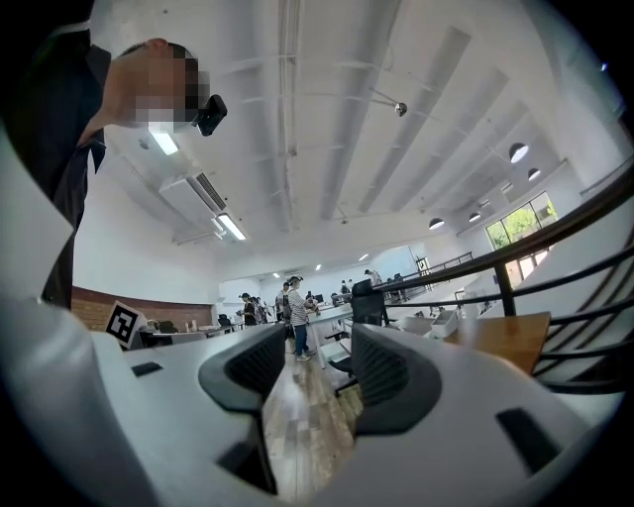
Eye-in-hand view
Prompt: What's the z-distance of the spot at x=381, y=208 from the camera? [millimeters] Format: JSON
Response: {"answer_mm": 5156}

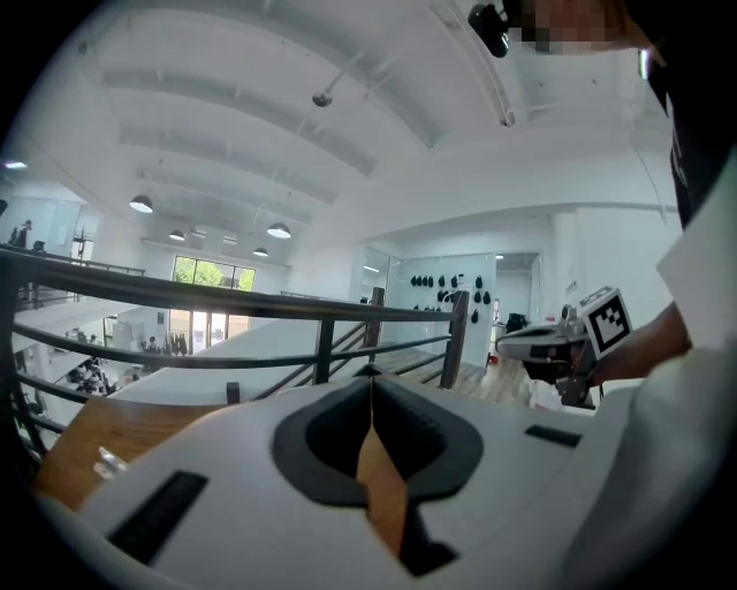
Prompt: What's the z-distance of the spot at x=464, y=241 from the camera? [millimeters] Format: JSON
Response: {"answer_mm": 3373}

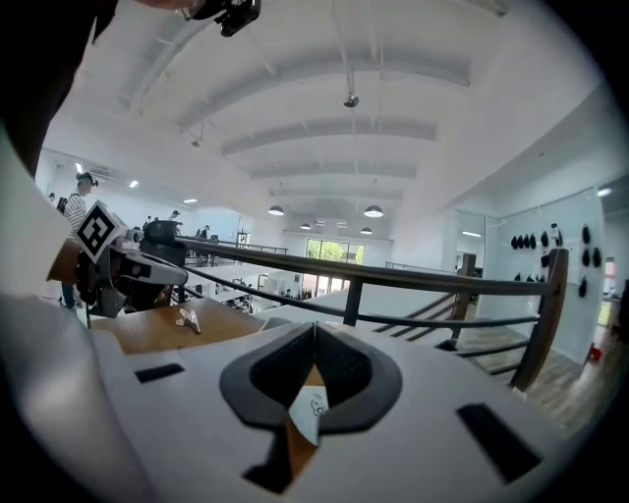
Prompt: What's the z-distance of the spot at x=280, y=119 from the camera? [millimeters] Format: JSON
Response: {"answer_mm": 2512}

